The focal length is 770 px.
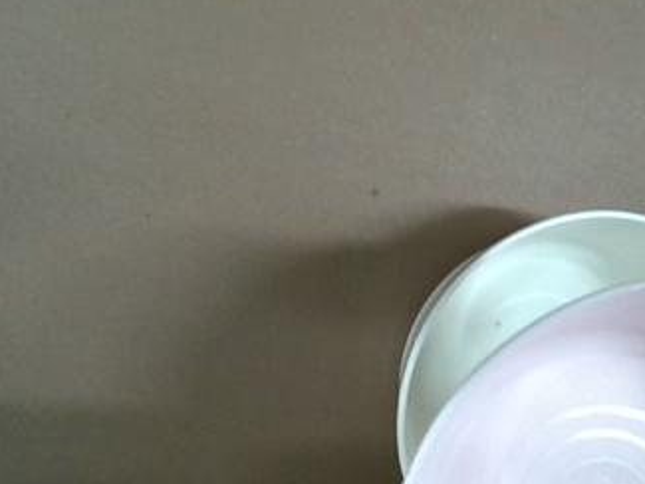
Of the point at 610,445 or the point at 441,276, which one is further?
the point at 441,276

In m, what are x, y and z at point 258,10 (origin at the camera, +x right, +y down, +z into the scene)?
(-0.017, -0.066, 0.232)

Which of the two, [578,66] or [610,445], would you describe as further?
[578,66]

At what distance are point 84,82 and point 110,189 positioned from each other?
30mm

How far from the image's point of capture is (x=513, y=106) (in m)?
0.243

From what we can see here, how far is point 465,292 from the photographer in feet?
0.776

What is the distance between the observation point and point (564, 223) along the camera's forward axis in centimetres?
22.6

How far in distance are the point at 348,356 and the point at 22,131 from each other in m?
0.111

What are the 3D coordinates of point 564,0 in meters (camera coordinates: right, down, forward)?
(0.078, -0.077, 0.243)

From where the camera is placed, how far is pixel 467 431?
0.168 meters

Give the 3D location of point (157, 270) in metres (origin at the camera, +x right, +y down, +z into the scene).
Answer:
(-0.047, 0.009, 0.234)

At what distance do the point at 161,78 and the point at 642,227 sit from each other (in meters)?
0.146

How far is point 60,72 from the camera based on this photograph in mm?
227

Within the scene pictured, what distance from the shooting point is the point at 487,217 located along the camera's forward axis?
0.245 meters

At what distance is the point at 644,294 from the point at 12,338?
0.173m

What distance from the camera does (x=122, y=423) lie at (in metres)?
0.236

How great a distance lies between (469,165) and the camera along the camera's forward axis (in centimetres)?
24.3

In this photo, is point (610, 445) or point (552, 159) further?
point (552, 159)

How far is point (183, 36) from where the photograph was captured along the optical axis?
0.756 feet

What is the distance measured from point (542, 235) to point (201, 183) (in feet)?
0.340

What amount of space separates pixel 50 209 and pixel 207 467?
0.088m
